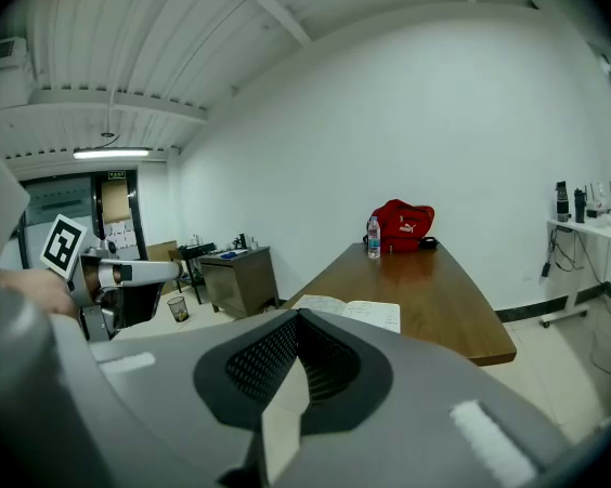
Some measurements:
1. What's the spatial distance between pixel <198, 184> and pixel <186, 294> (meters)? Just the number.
1.869
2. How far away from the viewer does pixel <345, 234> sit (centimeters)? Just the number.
124.0
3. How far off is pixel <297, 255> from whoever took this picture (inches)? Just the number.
60.0
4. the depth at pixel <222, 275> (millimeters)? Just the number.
1485
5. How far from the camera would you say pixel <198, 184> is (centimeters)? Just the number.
217.7
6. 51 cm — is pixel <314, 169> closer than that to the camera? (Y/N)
N.
